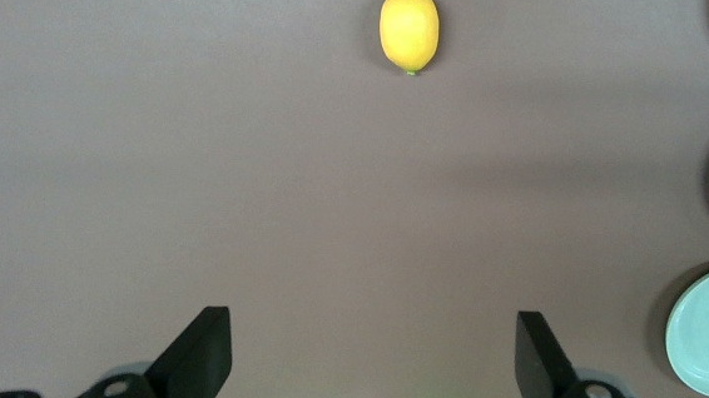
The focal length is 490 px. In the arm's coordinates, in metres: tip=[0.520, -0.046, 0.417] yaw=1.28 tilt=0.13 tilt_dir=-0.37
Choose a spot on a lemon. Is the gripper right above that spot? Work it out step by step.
Lemon: at (410, 21)
Spot straight below the gripper: (399, 126)
Offset right in the picture: about 0.015 m
Offset up in the picture: about 0.117 m
Picture right, in the arm's axes = (cos(yaw), sin(yaw)) = (cos(1.28), sin(1.28)) = (0.287, 0.958)
Picture up, in the arm's axes = (-sin(yaw), cos(yaw)) = (-0.958, 0.287)
Move = offset right * picture right + offset up * picture up = 0.015 * (0.287, 0.958) + 0.117 * (-0.958, 0.287) = (-0.108, 0.048) m
Goal = tip + move = (0.520, -0.046) + (-0.108, 0.048) = (0.412, 0.002) m
Length of the move = sqrt((-0.108)^2 + 0.048^2) = 0.118 m
Lined up (within 0.02 m)? 0.118 >= 0.02, so no
